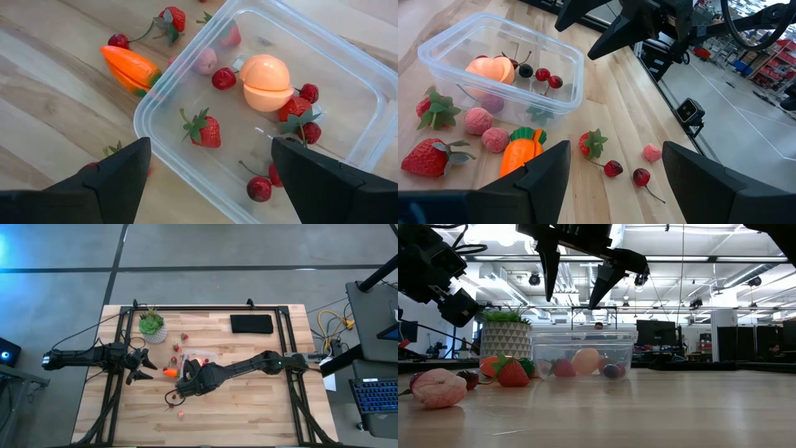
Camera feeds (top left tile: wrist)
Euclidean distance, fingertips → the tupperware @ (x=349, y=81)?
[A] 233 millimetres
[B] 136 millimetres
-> A
